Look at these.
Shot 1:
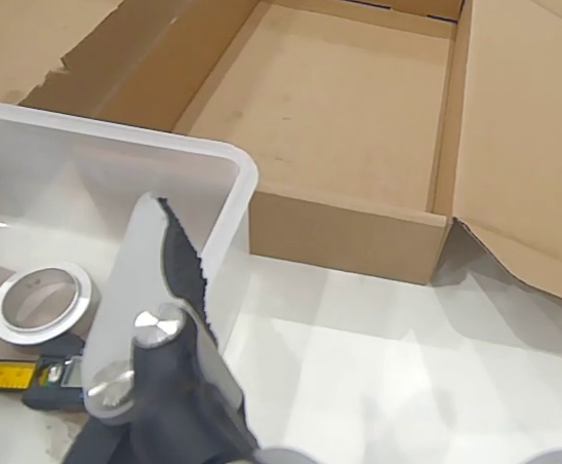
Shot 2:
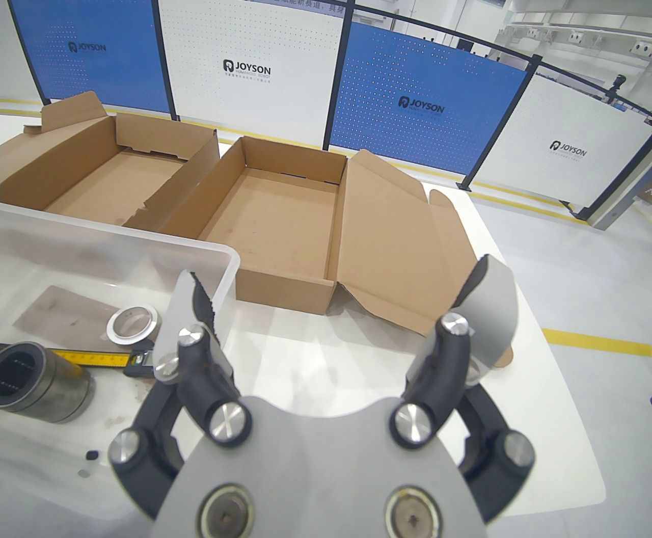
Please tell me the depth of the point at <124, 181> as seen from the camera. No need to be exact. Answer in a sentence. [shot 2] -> I'd estimate 416 mm.
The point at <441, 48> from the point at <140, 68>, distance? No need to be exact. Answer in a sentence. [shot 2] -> The distance is about 2532 mm.
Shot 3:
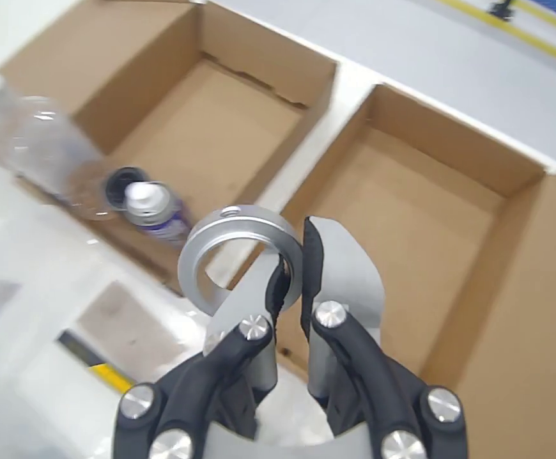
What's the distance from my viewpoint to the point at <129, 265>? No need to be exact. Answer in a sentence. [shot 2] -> Its depth is about 263 mm.
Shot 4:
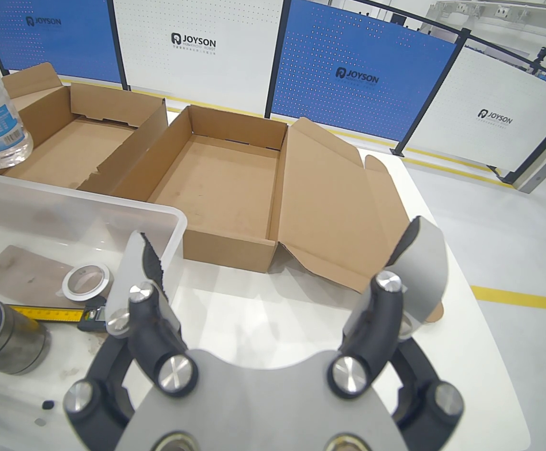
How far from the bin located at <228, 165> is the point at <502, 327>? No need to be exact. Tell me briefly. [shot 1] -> Looks like 185 mm.
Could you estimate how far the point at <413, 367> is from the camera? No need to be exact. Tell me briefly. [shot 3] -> 299 mm from the camera.
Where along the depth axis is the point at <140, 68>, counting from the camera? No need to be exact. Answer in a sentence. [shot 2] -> That's 1999 mm.
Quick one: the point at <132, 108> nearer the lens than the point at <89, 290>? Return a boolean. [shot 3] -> false
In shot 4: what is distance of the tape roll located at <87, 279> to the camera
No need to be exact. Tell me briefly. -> Maybe 258 mm.
